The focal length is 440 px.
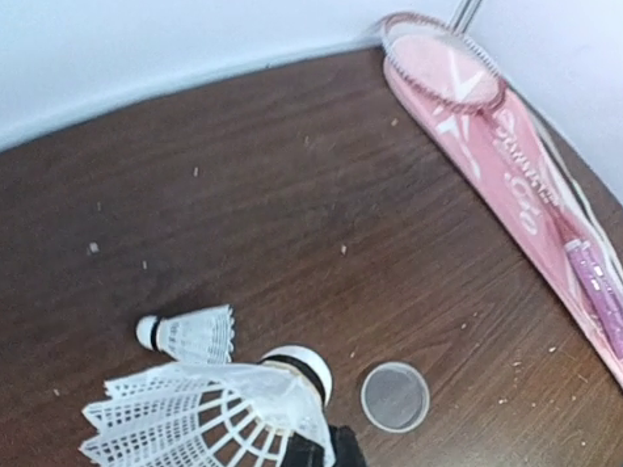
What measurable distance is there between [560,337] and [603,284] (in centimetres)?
10.6

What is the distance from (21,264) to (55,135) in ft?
0.557

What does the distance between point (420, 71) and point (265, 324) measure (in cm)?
48.0

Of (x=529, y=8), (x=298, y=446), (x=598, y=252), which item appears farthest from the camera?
(x=529, y=8)

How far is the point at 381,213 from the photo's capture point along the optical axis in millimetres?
498

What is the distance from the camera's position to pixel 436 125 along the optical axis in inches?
23.37

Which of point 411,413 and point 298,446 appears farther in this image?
point 411,413

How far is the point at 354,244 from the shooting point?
467mm

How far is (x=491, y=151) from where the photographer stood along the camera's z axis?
60.2 centimetres

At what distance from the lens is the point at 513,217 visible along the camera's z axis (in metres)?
0.531

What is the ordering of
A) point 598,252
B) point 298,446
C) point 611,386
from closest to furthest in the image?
1. point 298,446
2. point 611,386
3. point 598,252

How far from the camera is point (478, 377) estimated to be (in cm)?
41.5

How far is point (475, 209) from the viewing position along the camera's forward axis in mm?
538

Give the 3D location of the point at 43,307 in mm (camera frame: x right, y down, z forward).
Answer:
(-245, 69, 351)

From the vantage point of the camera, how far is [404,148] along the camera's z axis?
22.27 inches

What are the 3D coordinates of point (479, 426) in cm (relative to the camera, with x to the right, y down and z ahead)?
(16.4, 19.1, 38.6)

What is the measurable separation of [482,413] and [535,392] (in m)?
0.078

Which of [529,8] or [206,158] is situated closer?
[206,158]

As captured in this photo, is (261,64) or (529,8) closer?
(261,64)

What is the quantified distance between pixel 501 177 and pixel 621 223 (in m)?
0.259

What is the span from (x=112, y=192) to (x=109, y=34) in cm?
18.8

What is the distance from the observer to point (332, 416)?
364 mm

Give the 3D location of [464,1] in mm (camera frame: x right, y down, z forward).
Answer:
(314, -472, 781)
